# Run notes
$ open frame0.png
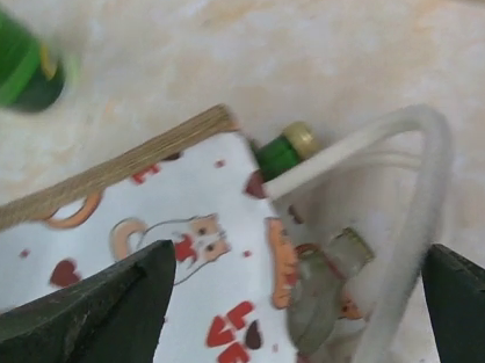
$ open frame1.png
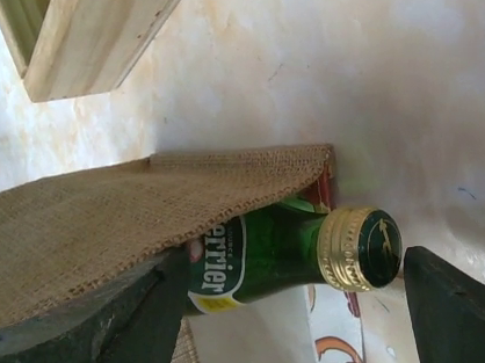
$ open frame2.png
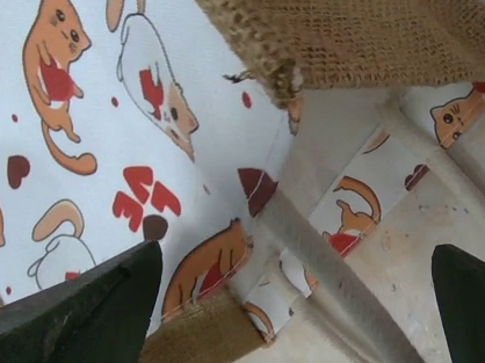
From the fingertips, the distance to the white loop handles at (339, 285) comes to 4 centimetres.
